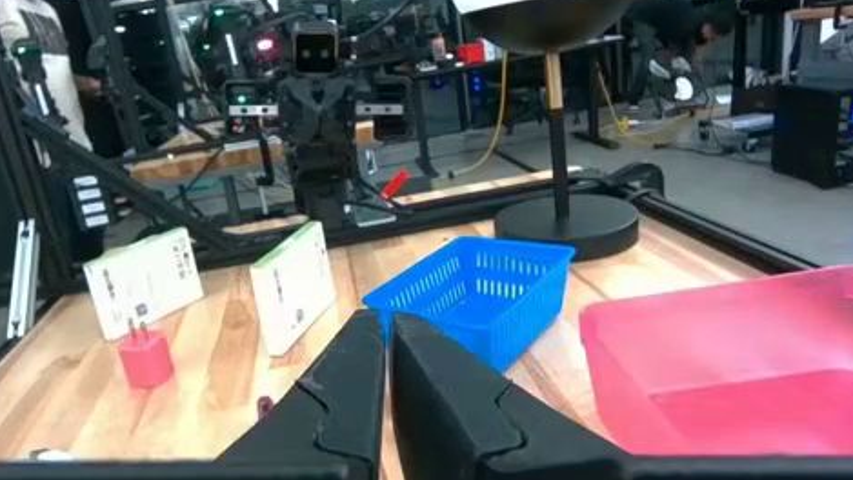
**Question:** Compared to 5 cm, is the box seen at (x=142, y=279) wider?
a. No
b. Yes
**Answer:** b. Yes

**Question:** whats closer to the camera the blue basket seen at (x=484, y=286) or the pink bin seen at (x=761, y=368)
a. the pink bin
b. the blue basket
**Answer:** a. the pink bin

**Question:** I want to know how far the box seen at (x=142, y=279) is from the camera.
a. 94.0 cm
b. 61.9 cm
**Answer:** b. 61.9 cm

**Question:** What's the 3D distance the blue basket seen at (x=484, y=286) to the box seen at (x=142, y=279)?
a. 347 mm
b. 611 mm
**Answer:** a. 347 mm

